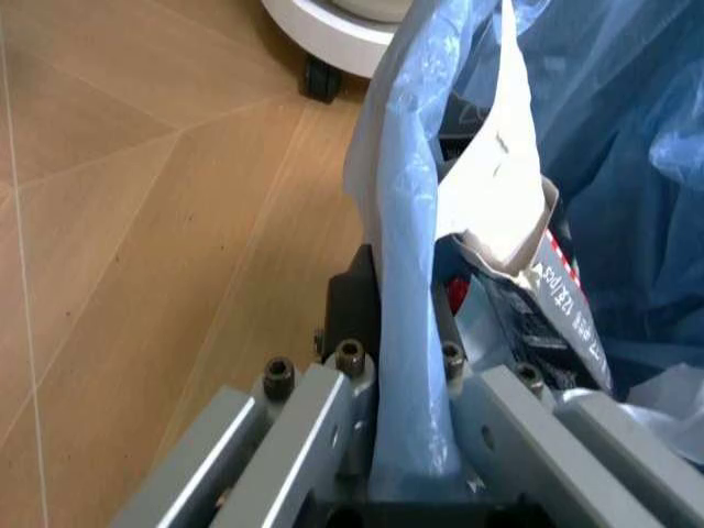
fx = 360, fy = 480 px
The front-to-back separation from the surface at x=40, y=477 back to the surface at x=194, y=119 is 146mm.
The distance between the lens and the surface at x=180, y=241 is 437mm.
In camera coordinates, the surface at x=250, y=373 has a depth of 398mm.
The camera's distance to the surface at x=66, y=311 comes out to 398mm.
The camera's distance to the surface at x=51, y=212 comes out to 432mm.
Along the camera's viewing axis, the surface at x=55, y=77 is 493mm out.
